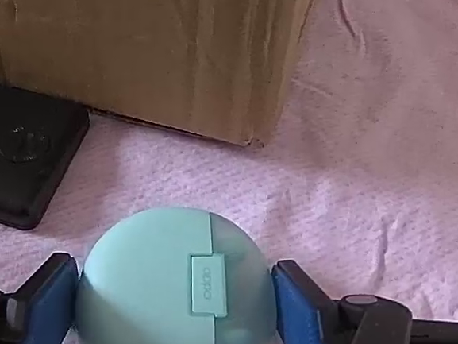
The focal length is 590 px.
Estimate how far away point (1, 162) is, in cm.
18.2
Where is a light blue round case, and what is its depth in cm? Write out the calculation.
Pixel: (175, 292)
Opposite edges: (75, 311), (275, 311)
Apparent span = 275 - 75 = 200 px
Actual span ≈ 4.3 cm
Depth = focal length * actual span / apparent span = 590 * 4.3 / 200 = 12.7 cm
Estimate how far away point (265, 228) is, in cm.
17.8
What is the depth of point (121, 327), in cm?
11.7
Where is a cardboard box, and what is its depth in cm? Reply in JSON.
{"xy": [171, 20], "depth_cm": 16.7}
